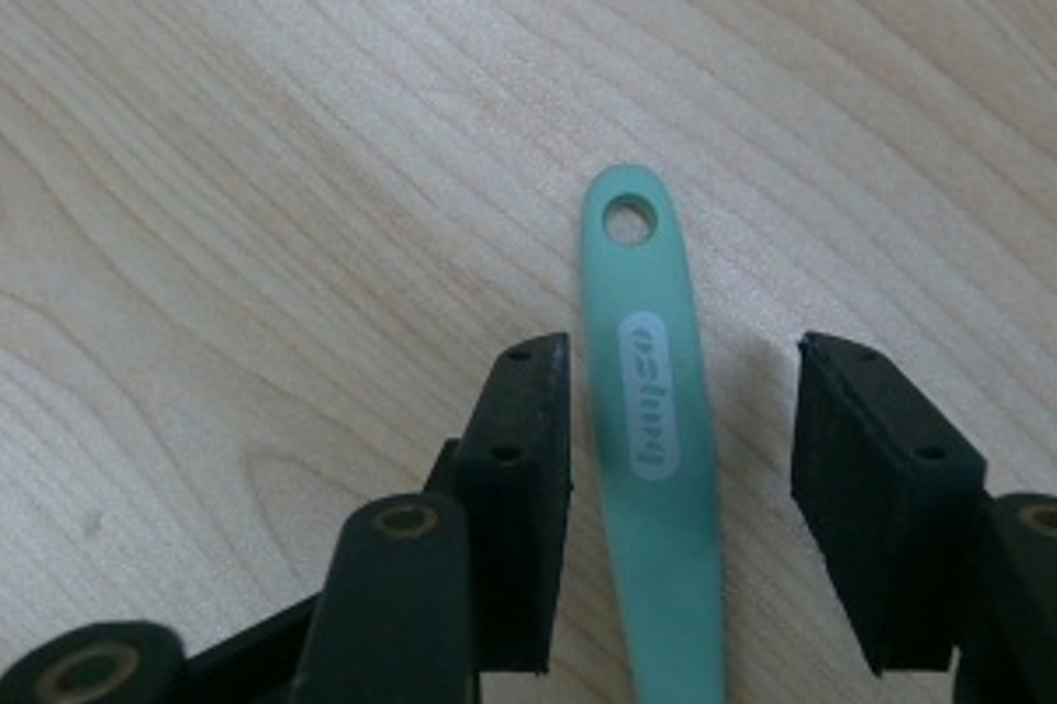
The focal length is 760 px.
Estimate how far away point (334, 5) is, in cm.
11.8
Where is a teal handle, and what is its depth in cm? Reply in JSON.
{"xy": [645, 369], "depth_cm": 11.4}
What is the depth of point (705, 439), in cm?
11.5
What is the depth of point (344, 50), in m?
0.118
